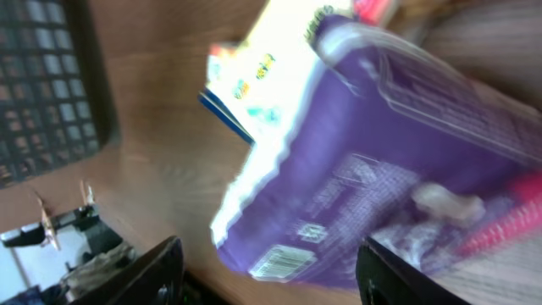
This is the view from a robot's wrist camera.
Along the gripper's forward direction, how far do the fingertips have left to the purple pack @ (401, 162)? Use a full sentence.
The approach-axis offset between the TCP and the purple pack @ (401, 162) is 0.5cm.
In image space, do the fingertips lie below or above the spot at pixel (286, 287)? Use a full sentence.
The fingertips appear above the spot at pixel (286, 287) in the image.
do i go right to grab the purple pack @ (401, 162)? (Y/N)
Y
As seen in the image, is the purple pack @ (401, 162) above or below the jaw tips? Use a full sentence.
In the image, the purple pack @ (401, 162) is above the jaw tips.
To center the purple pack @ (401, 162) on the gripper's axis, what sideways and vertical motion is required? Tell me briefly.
Shift 4.2cm to the right and 3.2cm up.
